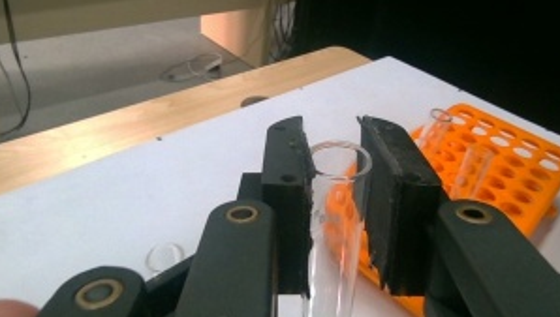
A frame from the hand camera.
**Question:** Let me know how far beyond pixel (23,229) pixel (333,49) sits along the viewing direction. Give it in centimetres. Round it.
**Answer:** 38

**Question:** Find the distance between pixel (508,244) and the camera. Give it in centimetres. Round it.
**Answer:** 7

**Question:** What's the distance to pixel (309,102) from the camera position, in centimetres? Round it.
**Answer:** 50

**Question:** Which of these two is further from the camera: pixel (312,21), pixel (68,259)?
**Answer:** pixel (312,21)

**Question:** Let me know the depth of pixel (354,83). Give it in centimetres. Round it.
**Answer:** 55

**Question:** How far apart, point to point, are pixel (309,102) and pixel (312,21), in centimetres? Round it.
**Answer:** 104

